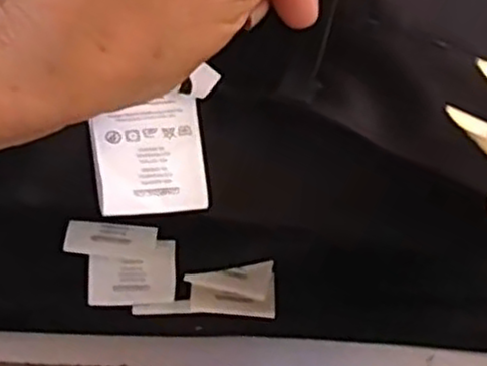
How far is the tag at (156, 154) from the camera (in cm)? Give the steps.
Edges: (172, 92), (186, 212)
Actual span ≈ 4.0 cm
Span in pixels = √((186 − 172)² + (212 − 92)²) = 121 px
Focal length ≈ 740 px
Depth = focal length × actual span / span in pixels = 740 × 4.0 / 121 = 24.5 cm
